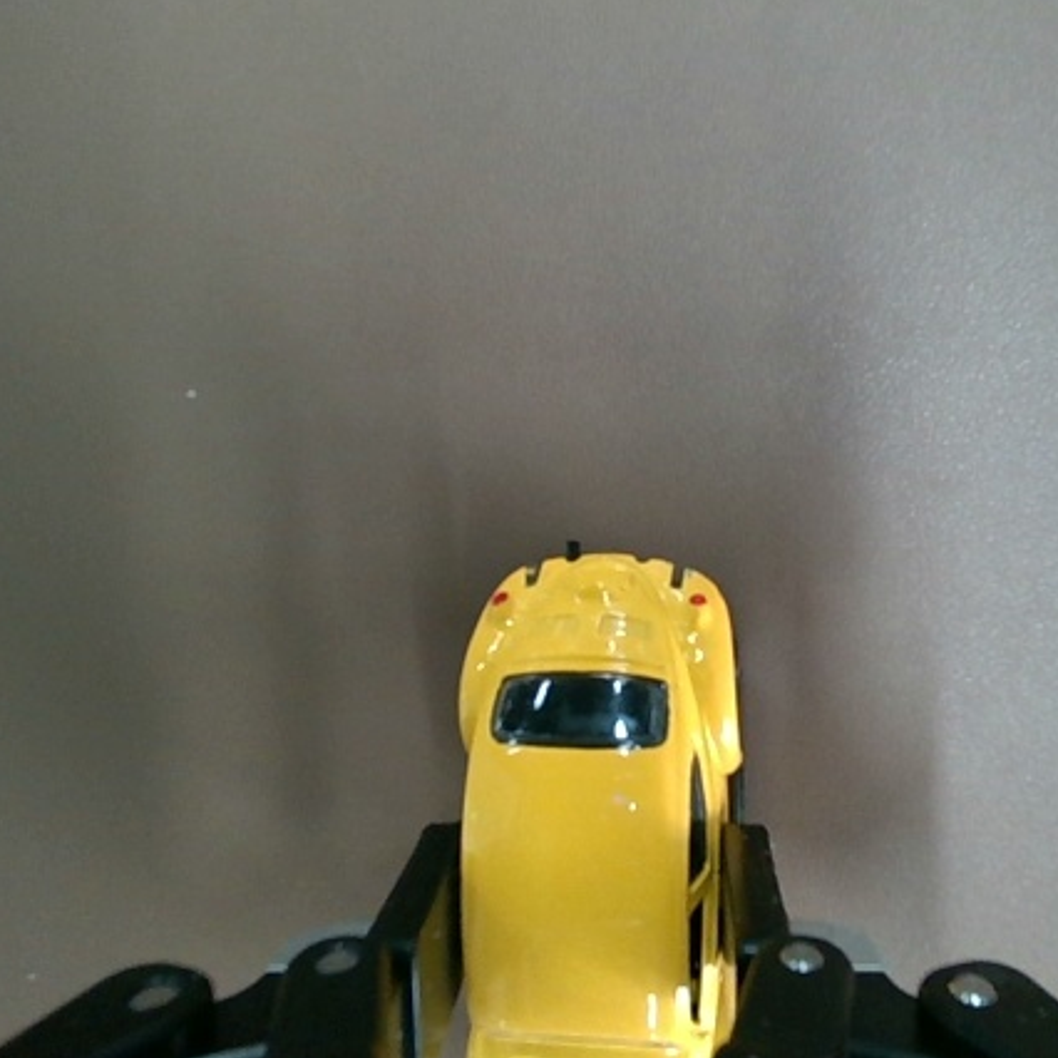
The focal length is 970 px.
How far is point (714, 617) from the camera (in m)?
0.150
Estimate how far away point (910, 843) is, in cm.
16.4
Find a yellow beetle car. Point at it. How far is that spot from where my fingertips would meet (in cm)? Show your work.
Where the fingertips would meet: at (593, 876), depth ≈ 16.4 cm
Yellow beetle car: at (599, 711), depth ≈ 13.7 cm
Forward = object depth - fingertip depth = 13.7 - 16.4 = -2.7 cm
Right of the fingertips ≈ 0.3 cm
Down from the fingertips ≈ -3.4 cm
Straight-line distance = √(forward² + right² + down²) = √((-2.7)² + 0.3² + (-3.4)²) = 4.4 cm
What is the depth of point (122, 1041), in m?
0.100
